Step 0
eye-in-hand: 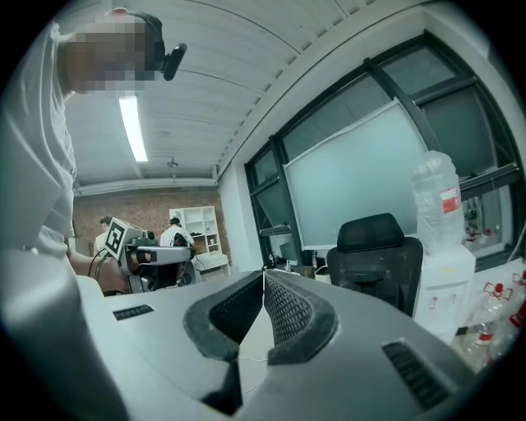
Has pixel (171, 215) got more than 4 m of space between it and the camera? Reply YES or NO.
NO
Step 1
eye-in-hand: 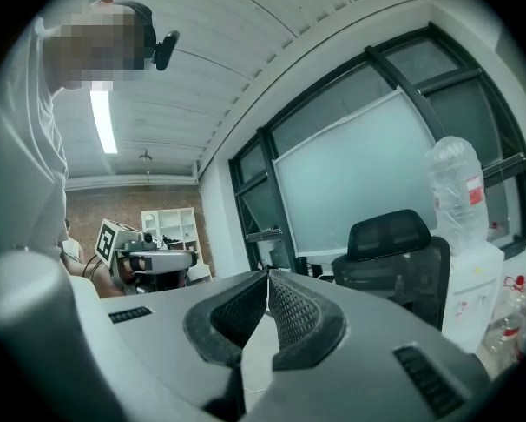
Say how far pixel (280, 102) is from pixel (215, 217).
2.16 m
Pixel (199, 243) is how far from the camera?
2.53 m
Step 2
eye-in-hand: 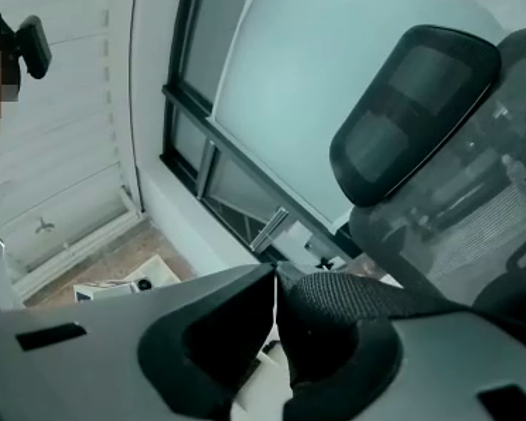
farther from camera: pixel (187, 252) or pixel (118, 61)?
Pixel (187, 252)
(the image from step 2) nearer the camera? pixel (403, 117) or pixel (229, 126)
Pixel (403, 117)
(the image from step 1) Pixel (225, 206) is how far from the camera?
2.20 m
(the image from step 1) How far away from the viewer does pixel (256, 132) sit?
1.82 m
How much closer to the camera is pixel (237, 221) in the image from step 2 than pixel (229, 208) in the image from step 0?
0.57 m
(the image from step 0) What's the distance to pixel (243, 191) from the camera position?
2.49 m
